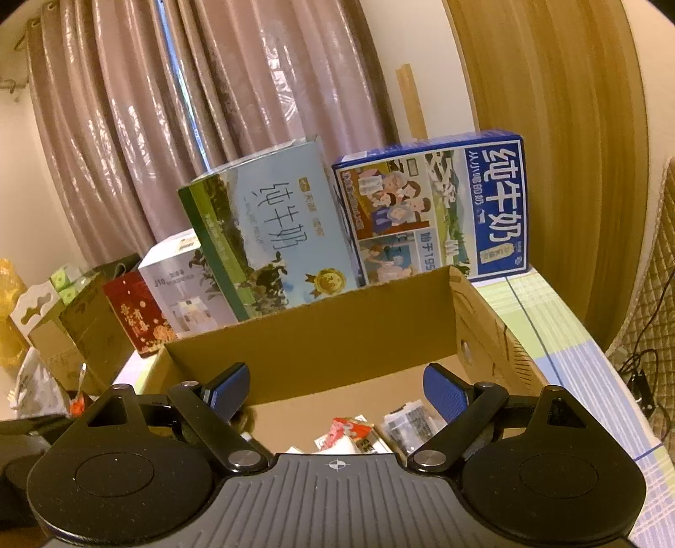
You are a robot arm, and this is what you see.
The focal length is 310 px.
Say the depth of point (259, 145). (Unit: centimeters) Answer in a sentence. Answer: The camera is separated from point (259, 145) by 120.8 cm.
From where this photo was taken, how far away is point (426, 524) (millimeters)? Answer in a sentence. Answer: The distance from the camera to point (426, 524) is 39 mm.
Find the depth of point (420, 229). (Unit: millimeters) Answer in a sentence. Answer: Point (420, 229) lies at roughly 450 mm from the camera.
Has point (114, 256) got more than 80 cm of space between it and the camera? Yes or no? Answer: yes
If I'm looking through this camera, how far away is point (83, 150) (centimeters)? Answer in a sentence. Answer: Point (83, 150) appears at a camera distance of 115.8 cm.
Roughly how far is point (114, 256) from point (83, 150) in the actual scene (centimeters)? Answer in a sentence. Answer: Between point (114, 256) and point (83, 150), the distance is 65.7 cm.
